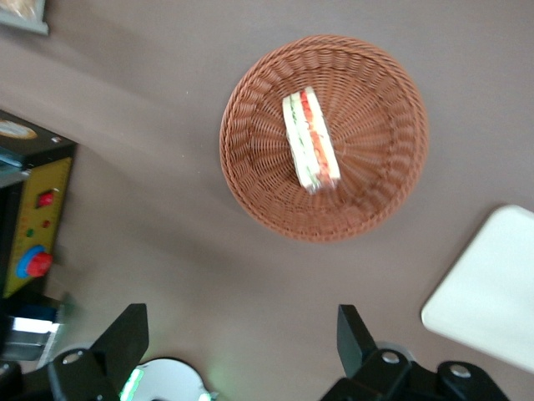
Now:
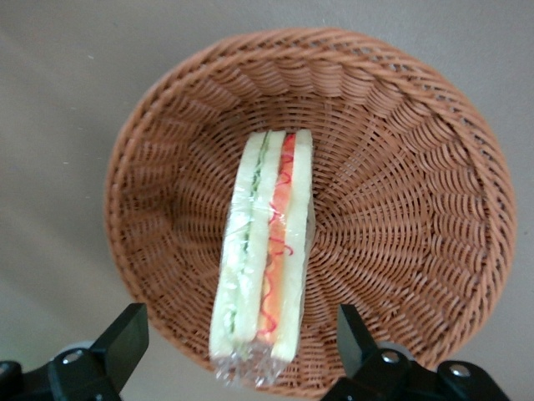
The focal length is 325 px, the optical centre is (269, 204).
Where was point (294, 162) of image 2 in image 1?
[309, 101]
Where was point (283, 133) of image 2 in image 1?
[298, 92]
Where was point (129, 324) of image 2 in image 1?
on the gripper
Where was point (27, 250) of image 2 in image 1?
[170, 219]
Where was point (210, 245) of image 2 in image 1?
[277, 170]
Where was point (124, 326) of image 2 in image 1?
on the gripper
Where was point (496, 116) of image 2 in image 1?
[396, 49]
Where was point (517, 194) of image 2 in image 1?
[423, 83]
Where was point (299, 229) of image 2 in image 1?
[322, 126]
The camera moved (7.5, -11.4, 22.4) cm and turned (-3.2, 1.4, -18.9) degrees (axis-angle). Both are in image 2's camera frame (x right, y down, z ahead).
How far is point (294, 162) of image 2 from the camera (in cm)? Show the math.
Match in image 1: (309, 101)
Lens distortion: small
With the camera's turn undone = (309, 101) rotated by (3.2, -1.4, 18.9) degrees = (336, 99)
Shift in y = 99 − 162 = -63 px
Pixels from centre = 99 − 204 = -105 px
Depth = (focal length × move down − pixels from centre × move ahead) ÷ shift = (325 × (-11.4) − (-105) × 22.4) ÷ (-63) = (-3705 − (-2352)) ÷ (-63) = -1353 ÷ (-63) = 21.5 cm
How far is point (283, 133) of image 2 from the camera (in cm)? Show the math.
Match in image 1: (298, 92)
Lens distortion: small
With the camera's turn undone = (298, 92) rotated by (3.2, -1.4, 18.9) degrees = (329, 87)
Shift in x = 329 − 283 = 46 px
Pixels from centre = 329 − 269 = 60 px
Depth = (focal length × move right − pixels from centre × move ahead) ÷ shift = (325 × 7.5 − 60 × 22.4) ÷ 46 = (2437.5 − 1344) ÷ 46 = 1093.5 ÷ 46 = 23.8 cm
